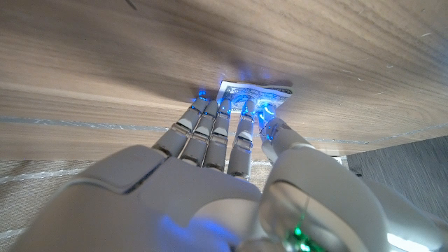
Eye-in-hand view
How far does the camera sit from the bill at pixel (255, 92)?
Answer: Approx. 6.7 inches
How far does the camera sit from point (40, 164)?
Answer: Approx. 15.2 inches
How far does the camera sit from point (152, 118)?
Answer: Approx. 8.6 inches
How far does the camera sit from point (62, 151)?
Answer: Approx. 13.1 inches
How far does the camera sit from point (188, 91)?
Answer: Approx. 6.6 inches
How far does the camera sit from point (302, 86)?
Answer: Approx. 6.9 inches
